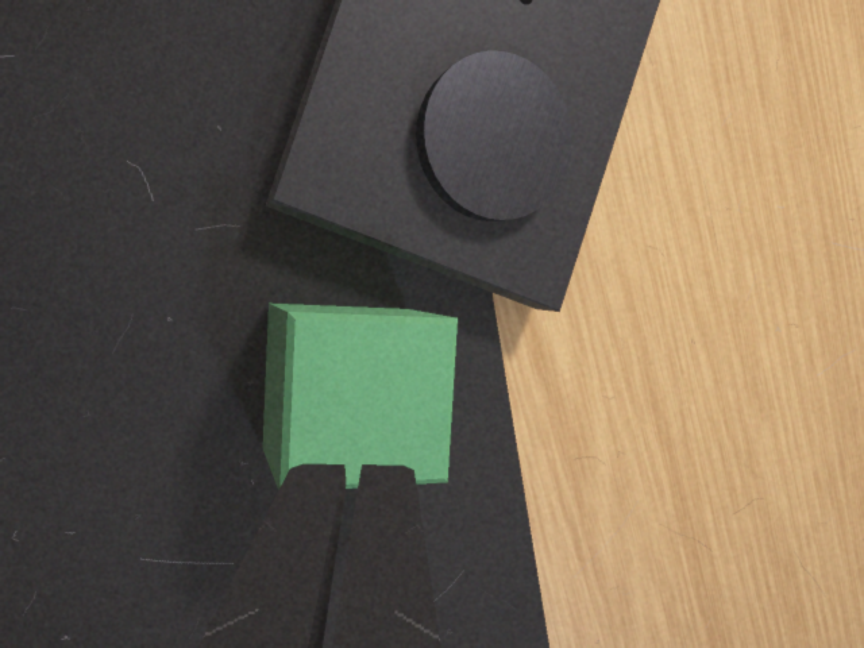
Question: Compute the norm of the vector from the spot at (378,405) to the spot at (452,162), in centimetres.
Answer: 6.6 centimetres

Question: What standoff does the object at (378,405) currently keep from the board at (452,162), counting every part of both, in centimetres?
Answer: 1.3 centimetres

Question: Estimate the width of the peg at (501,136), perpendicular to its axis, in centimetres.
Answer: 4.4 centimetres

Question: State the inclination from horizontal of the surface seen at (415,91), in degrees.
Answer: 0 degrees

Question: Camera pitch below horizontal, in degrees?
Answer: 69 degrees

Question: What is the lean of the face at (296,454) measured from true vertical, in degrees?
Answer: 89 degrees

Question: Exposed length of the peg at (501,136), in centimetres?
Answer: 0.6 centimetres

